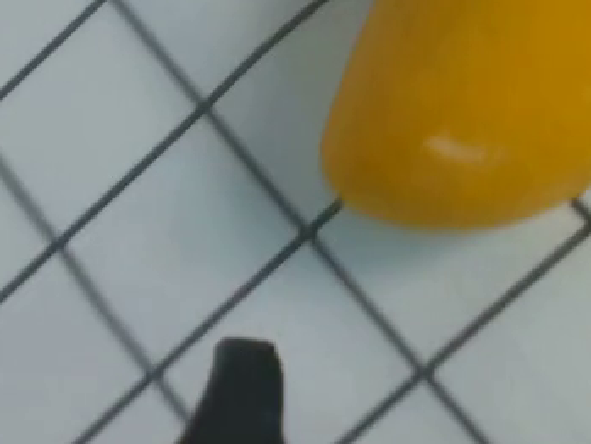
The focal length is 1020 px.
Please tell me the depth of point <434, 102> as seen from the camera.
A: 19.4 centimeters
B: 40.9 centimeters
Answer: A
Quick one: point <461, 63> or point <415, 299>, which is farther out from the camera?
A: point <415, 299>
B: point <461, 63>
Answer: A
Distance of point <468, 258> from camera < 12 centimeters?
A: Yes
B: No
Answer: B
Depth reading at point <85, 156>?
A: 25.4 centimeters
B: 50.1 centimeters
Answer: A
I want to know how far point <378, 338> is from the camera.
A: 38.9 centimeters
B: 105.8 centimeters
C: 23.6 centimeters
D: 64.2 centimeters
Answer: C
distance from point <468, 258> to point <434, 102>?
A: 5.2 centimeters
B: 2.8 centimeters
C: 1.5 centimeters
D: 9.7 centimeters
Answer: A
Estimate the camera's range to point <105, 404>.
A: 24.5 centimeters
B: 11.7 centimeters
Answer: A
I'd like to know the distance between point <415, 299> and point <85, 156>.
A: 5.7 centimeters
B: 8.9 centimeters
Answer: B
